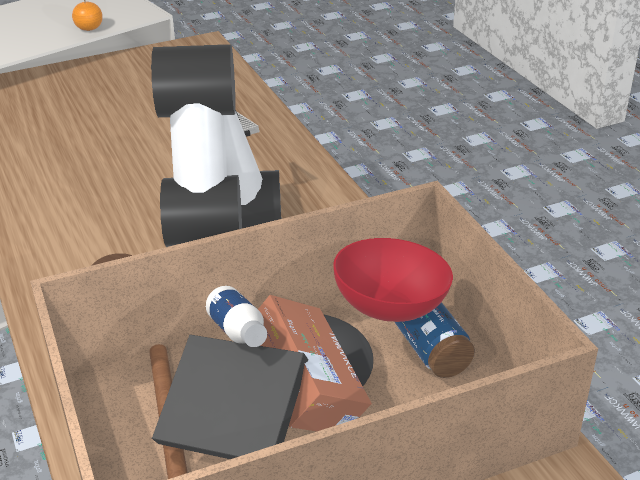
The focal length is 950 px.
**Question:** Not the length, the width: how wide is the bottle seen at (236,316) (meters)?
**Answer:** 0.05

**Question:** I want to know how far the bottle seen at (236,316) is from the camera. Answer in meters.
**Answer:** 1.17

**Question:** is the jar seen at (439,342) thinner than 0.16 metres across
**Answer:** yes

